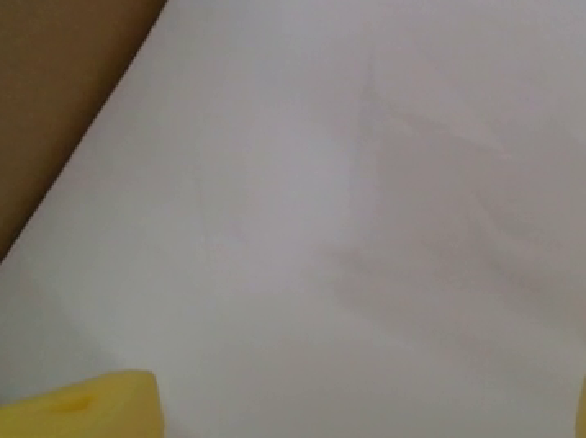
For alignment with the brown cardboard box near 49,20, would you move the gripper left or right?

Left.

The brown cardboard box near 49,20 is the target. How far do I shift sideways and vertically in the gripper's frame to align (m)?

Left by 0.054 meters, up by 0.047 meters.

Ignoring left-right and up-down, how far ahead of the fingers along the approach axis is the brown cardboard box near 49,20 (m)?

0.038 meters.

